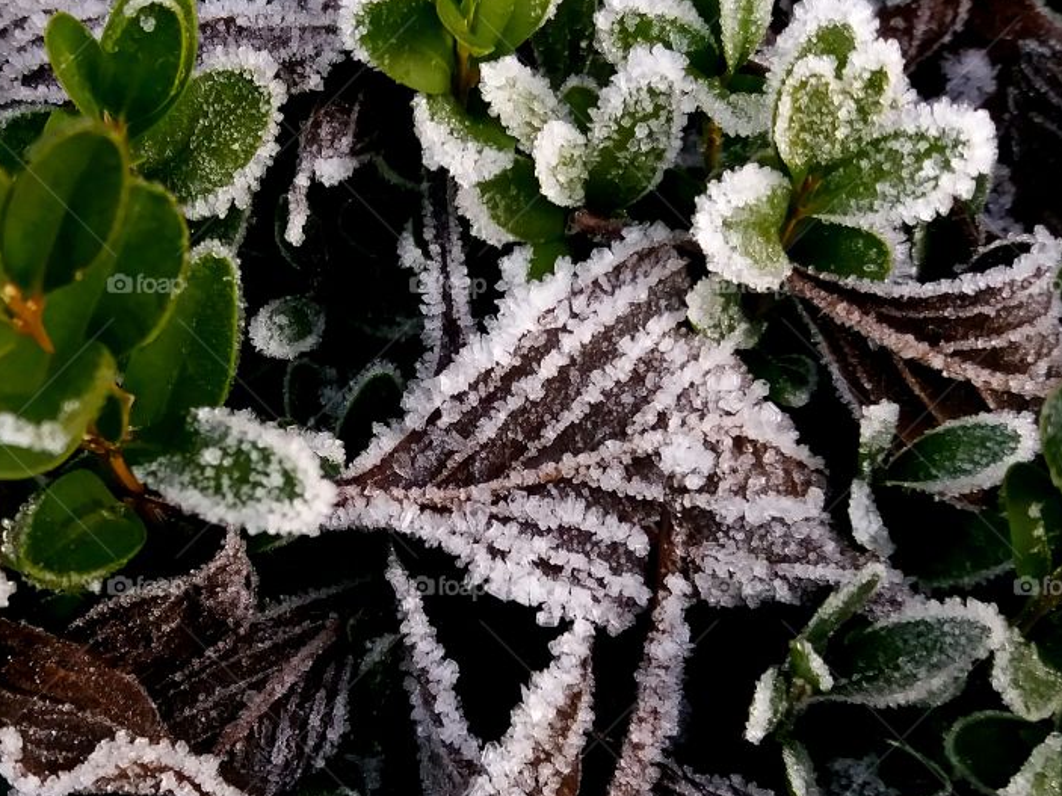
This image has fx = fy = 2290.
Prompt: Next, the distance between the brown dried leaf at x=603, y=455 and the curled dry leaf at x=944, y=334. Use millimetres.
Response: 42

Prompt: What's the depth of the curled dry leaf at x=944, y=334 in this frame in millimetres?
Response: 257

Prompt: Is the brown dried leaf at x=603, y=455 more than 160 millimeters from where the picture was taken? Answer yes or no.
Response: yes

Prompt: Ranking the frosted green leaf at x=240, y=475 and the surface at x=405, y=769 by distance from the camera, which comes out farther?
Response: surface at x=405, y=769

Prompt: Checking: how far is the surface at x=929, y=626 from my camera right now in millimetres?
Response: 244

Prompt: Say the depth of the surface at x=815, y=567. Use millimetres.
Response: 250

Prompt: How far does the camera sit from the surface at x=192, y=150 in millimetres?
Response: 242

